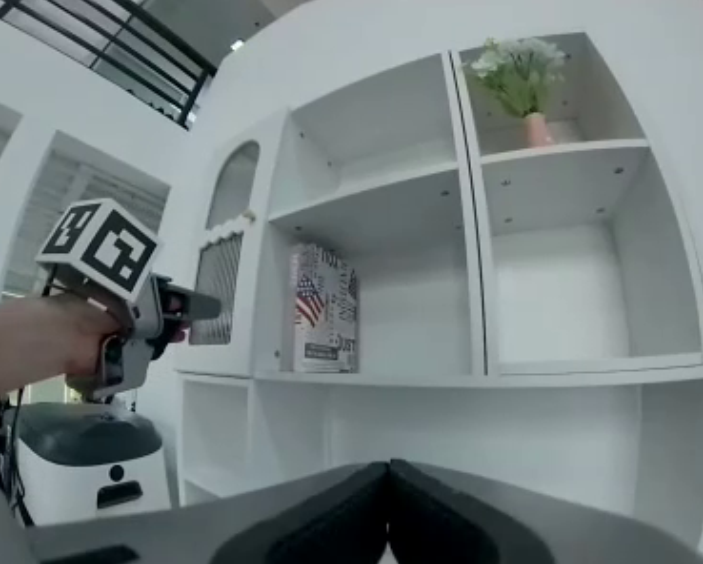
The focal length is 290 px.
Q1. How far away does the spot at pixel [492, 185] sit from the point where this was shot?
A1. Looks like 43 centimeters.

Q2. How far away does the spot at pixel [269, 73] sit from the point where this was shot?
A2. Looks like 132 centimeters.

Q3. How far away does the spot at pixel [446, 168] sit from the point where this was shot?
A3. Looks like 42 centimeters.

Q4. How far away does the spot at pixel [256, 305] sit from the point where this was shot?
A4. Looks like 53 centimeters.

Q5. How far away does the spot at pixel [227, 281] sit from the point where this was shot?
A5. Looks like 60 centimeters.

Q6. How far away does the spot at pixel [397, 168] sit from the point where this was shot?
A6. Looks like 76 centimeters.

